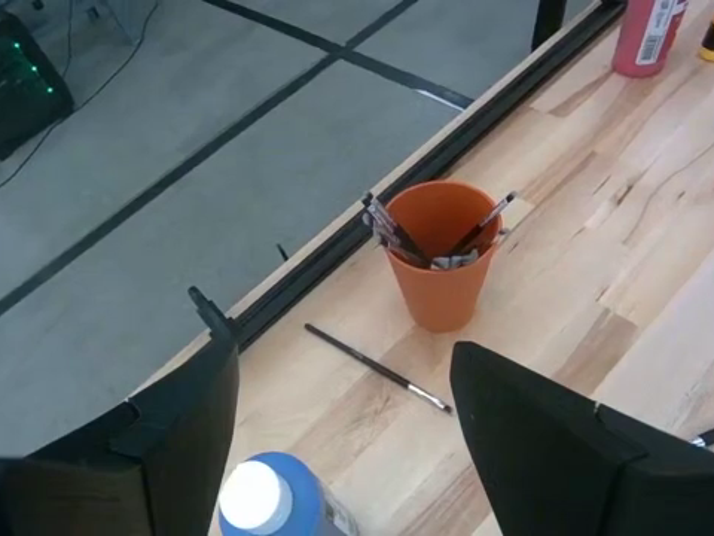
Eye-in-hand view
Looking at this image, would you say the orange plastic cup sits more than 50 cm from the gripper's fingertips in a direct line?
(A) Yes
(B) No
(B) No
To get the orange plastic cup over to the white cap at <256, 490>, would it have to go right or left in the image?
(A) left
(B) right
(A) left
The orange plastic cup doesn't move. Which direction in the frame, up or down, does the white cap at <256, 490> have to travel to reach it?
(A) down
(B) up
(B) up
